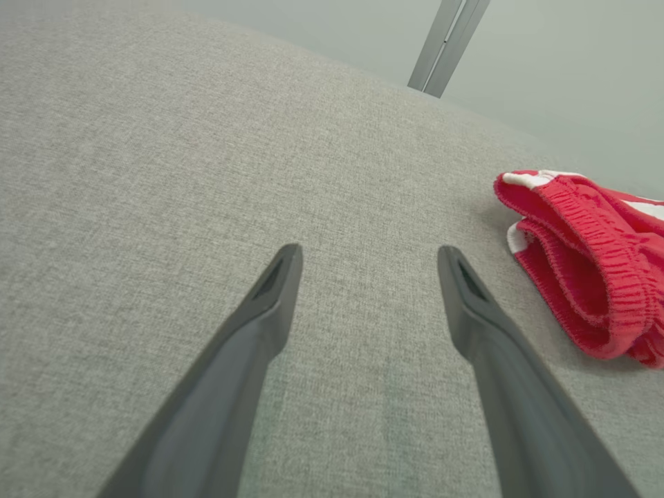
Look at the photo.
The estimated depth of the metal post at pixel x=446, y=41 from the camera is 57.9 cm.
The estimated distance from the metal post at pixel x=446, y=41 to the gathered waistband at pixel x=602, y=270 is 58.8 cm.
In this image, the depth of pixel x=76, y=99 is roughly 20.2 cm.
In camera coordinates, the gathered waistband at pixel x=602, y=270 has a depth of 14.6 cm.
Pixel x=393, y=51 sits 60.8 cm from the camera.
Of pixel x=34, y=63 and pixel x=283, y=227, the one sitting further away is pixel x=34, y=63.
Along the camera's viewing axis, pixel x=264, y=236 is 17.0 cm out.
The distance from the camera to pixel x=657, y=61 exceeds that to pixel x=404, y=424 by 38.9 cm.
